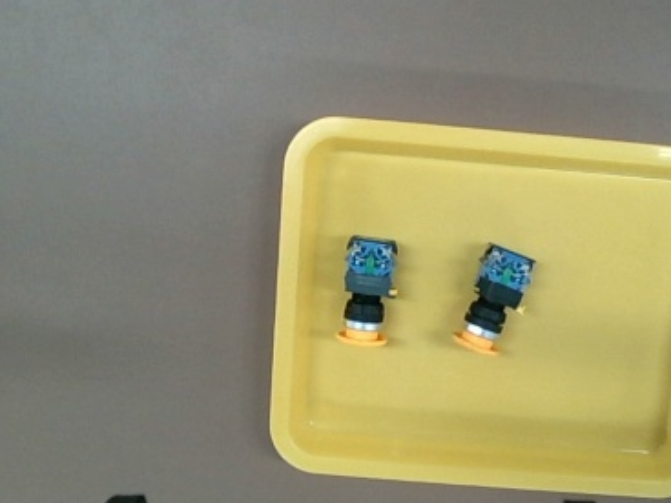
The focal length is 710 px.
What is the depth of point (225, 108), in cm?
51.6
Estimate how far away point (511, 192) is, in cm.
52.7
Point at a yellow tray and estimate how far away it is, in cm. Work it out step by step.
Position in the image: (622, 350)
Edge pixels: (489, 485), (521, 133)
Span in the image = √((521 - 489)² + (485 - 133)²) = 353 px
Physical span ≈ 26.4 cm
Depth = focal length × physical span / span in the image = 710 × 26.4 / 353 = 53.1 cm
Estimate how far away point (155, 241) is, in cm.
53.1
